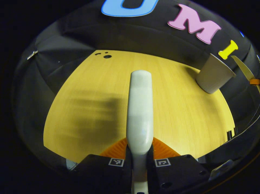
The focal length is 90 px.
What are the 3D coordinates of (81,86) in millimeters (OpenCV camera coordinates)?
(-218, -52, 343)

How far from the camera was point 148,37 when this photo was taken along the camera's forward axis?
46.6 centimetres

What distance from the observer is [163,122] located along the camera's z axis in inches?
11.11

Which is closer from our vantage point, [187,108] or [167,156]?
[167,156]

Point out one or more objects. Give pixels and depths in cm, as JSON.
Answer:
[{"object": "white plastic broom handle", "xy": [139, 107], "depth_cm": 12.1}]

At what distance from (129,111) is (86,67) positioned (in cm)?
47.8

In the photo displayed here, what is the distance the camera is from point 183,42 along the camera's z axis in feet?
1.395

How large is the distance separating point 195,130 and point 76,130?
17.55 inches

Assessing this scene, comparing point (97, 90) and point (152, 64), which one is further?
point (152, 64)

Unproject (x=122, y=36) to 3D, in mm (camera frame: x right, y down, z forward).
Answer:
(-72, -502, 486)

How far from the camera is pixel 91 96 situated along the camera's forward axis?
1.045ft

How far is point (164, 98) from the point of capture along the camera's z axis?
35.5cm

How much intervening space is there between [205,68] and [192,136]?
504 mm

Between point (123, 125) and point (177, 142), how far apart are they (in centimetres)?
20.0

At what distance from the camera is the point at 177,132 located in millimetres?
254

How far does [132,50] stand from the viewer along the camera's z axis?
24.41 inches

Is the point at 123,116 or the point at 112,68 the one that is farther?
the point at 112,68

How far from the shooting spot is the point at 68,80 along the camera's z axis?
1.178ft
